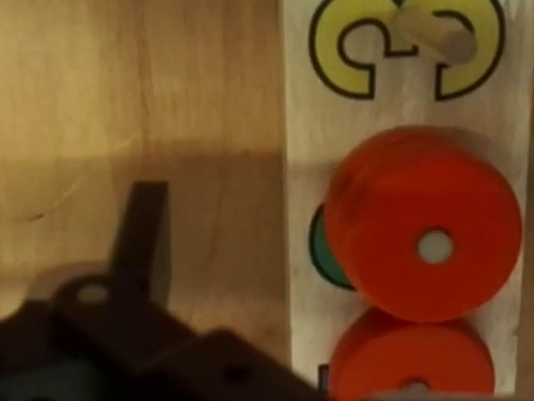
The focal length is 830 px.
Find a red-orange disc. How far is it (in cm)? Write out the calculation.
Pixel: (397, 354)
Endpoints: (331, 359), (486, 347)
Size in the image = sqrt((486 - 331)^2 + (359 - 347)^2) = 155 px
True size ≈ 3.4 cm
Distance = focal length * true size / size in the image = 830 * 3.4 / 155 = 18.2 cm
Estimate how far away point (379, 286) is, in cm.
16.5
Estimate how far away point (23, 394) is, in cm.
11.1
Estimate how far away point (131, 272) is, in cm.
12.4
